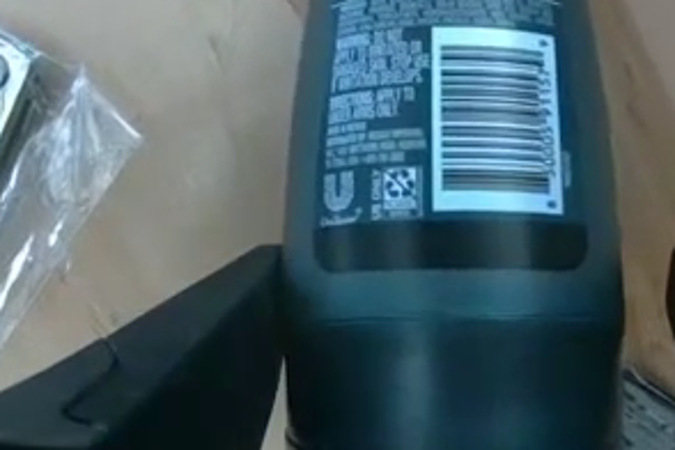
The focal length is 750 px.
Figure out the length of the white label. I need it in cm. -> roughly 2.2 centimetres
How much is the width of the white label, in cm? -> roughly 1.5 centimetres
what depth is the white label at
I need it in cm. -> roughly 8.9 centimetres
